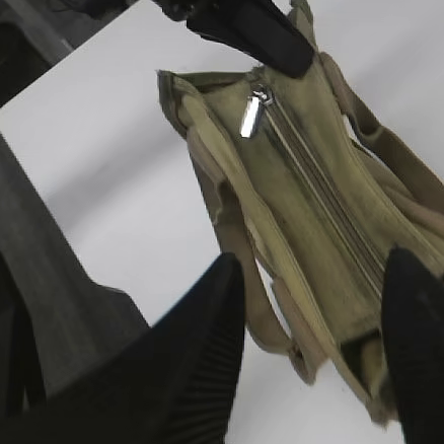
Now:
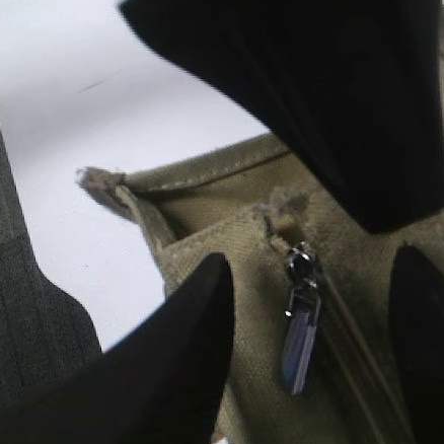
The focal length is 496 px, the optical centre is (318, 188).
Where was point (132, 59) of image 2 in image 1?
[126, 162]
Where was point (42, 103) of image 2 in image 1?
[76, 206]
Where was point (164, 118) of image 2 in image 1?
[151, 186]
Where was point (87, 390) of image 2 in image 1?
on the gripper
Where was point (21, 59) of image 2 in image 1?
[59, 187]
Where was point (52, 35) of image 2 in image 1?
[76, 167]
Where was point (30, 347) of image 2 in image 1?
out of view
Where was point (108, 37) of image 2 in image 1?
[110, 156]
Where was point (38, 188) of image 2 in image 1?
[82, 252]
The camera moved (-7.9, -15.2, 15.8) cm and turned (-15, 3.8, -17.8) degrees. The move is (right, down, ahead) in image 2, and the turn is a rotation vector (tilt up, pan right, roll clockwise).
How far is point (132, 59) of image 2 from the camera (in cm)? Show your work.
Same point in image 1: (126, 162)
Lens distortion: small
Corrected for the turn = (126, 162) rotated by (15, -3.8, 17.8) degrees = (113, -44)
Disparity in y = -44 − 59 = -103 px
Pixels from centre = -44 − 188 = -232 px
Depth = (focal length × move down − pixels from centre × move ahead) ÷ disparity = (496 × (-15.2) − (-232) × 15.8) ÷ (-103) = (-7539.2 − (-3665.6)) ÷ (-103) = -3873.6 ÷ (-103) = 37.6 cm
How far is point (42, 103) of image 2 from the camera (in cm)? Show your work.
Same point in image 1: (76, 206)
Lens distortion: small
Corrected for the turn = (76, 206) rotated by (15, -3.8, 17.8) degrees = (49, -13)
Disparity in y = -13 − 103 = -116 px
Pixels from centre = -13 − 188 = -201 px
Depth = (focal length × move down − pixels from centre × move ahead) ÷ disparity = (496 × (-15.2) − (-201) × 15.8) ÷ (-116) = (-7539.2 − (-3175.8)) ÷ (-116) = -4363.4 ÷ (-116) = 37.6 cm
